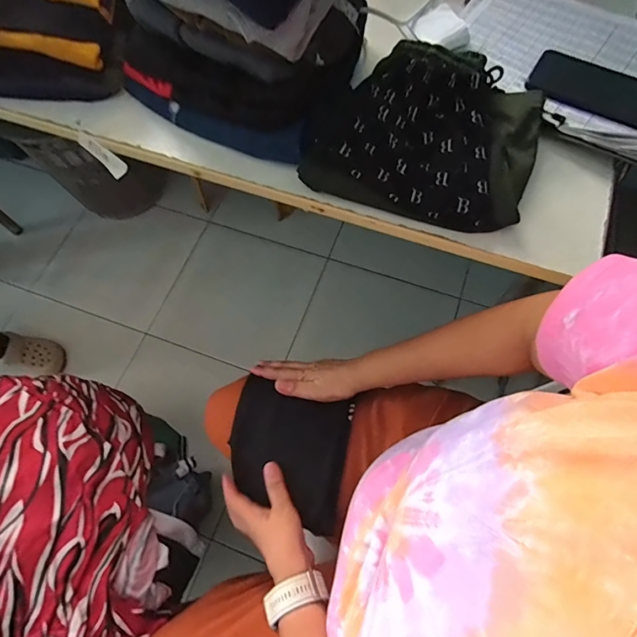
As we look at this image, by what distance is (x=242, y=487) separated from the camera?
531mm

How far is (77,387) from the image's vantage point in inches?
27.28

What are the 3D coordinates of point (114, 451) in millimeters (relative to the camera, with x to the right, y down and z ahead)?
(-308, 201, 630)

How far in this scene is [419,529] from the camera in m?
0.299

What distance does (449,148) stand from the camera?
1.486 ft

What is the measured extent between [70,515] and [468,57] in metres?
0.768

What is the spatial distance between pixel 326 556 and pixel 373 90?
1.878ft

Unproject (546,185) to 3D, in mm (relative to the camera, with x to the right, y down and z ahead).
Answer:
(264, -153, 483)

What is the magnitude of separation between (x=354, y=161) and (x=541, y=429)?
32.6 centimetres

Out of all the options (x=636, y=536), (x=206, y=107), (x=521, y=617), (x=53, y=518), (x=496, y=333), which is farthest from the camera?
(x=53, y=518)

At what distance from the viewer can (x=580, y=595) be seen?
0.660 ft

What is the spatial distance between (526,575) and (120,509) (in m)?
0.542

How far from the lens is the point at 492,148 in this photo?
1.524 feet

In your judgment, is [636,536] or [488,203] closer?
[636,536]

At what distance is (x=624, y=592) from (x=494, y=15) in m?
0.678

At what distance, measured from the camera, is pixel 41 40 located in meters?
0.487

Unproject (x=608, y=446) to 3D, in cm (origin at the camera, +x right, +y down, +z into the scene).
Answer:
(15.6, 6.9, 22.5)

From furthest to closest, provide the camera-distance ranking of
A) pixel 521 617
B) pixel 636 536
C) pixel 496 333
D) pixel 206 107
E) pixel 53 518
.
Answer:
pixel 53 518 > pixel 206 107 > pixel 496 333 > pixel 521 617 > pixel 636 536

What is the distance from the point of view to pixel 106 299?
3.798ft

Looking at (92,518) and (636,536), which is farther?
(92,518)

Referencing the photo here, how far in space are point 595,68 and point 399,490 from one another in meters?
0.585

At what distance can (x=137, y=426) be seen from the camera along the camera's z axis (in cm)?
69.2

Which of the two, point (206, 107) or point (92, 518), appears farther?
point (92, 518)
